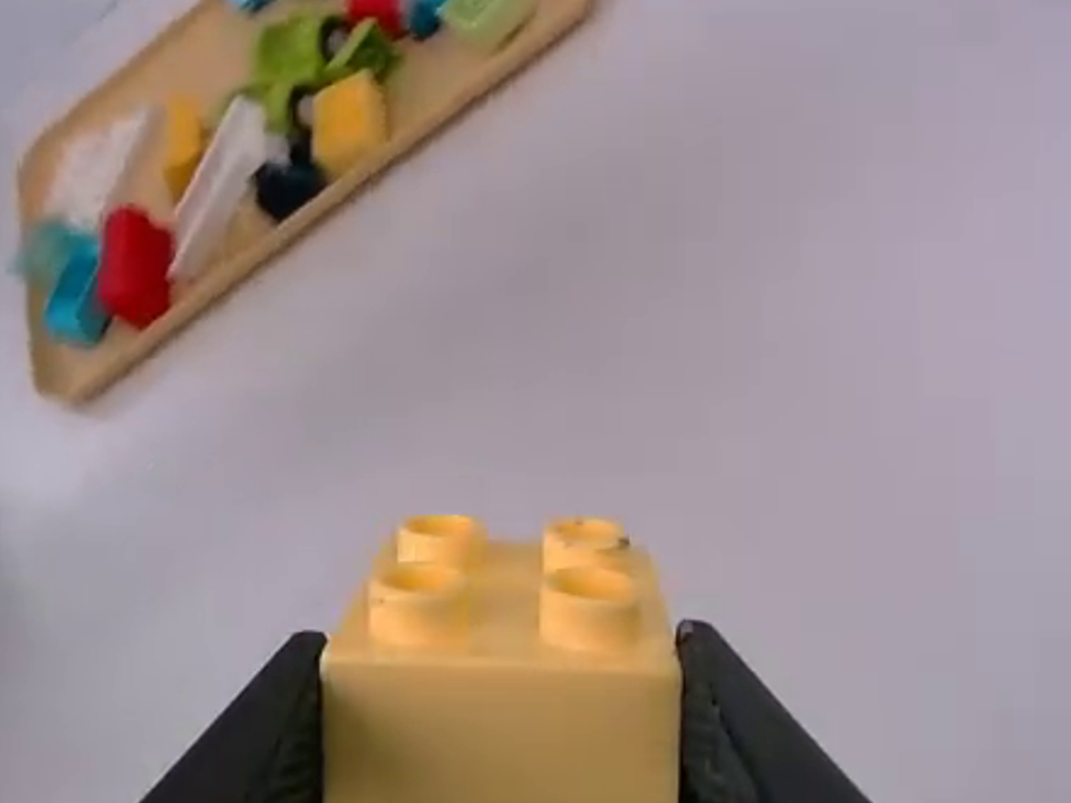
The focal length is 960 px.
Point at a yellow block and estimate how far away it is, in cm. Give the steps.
Position in the image: (501, 709)
Endpoints: (322, 685), (680, 697)
Span in the image = sqrt((680 - 322)^2 + (697 - 685)^2) = 358 px
True span: about 3.1 cm
Distance = focal length * true span / span in the image = 960 * 3.1 / 358 = 8.3 cm
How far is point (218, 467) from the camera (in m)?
0.441
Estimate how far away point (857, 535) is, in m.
0.292
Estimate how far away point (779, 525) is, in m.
0.305
